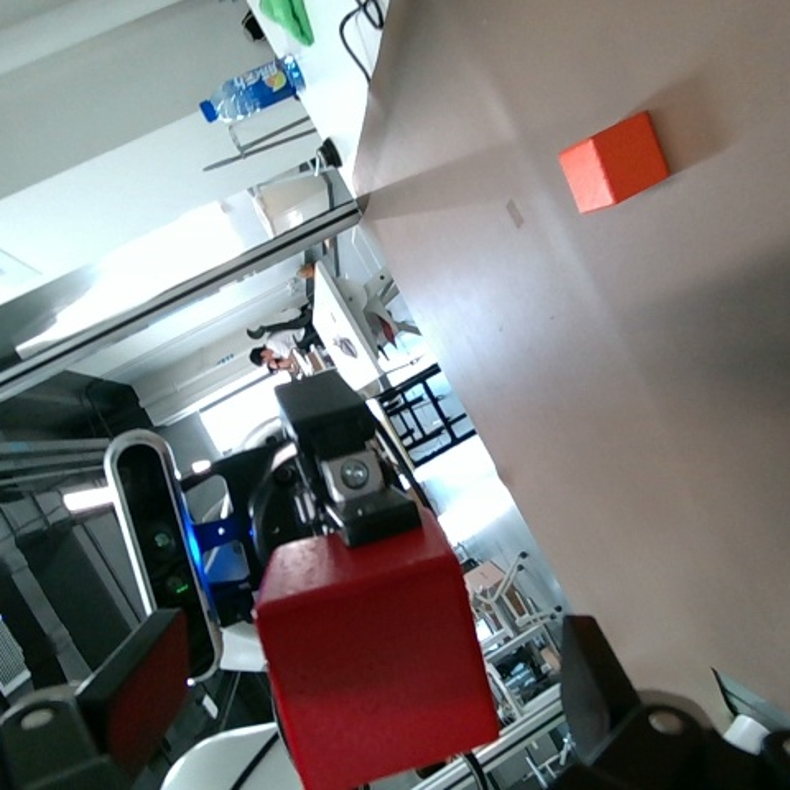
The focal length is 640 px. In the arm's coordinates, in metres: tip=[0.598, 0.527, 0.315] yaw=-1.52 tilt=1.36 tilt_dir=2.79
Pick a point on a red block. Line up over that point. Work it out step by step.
Red block: pixel (618, 163)
Spot straight below the gripper: right of the image
Offset right in the image ≈ -0.183 m
Offset up in the image ≈ -0.184 m
Image right, in the arm's axes = (cos(yaw), sin(yaw)) = (cos(-1.52), sin(-1.52)) = (0.051, -0.999)
Image up, in the arm's axes = (-sin(yaw), cos(yaw)) = (0.999, 0.051)
Move = offset right · image right + offset up · image up = -0.183 · (0.051, -0.999) + (-0.184) · (0.999, 0.051) = (-0.193, 0.173) m
Target = tip + move = (0.598, 0.527) + (-0.193, 0.173) = (0.405, 0.700) m
Length of the move = √((-0.193)² + 0.173²) = 0.259 m
Lined up to begin with (within 0.02 m)? 0.259 ≥ 0.02, so no
